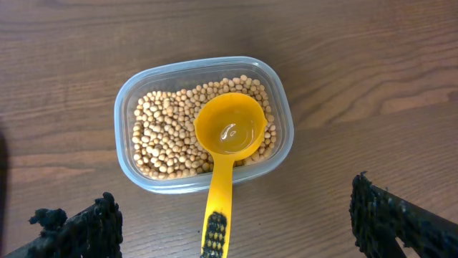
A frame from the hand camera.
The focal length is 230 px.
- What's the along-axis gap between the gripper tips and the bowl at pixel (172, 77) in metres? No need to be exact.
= 0.16
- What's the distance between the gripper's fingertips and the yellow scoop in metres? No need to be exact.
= 0.15
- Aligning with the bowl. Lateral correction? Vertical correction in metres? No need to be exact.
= 0.05 to the left / 0.02 up
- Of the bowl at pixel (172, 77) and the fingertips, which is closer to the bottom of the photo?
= the fingertips
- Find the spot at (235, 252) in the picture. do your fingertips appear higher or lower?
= higher
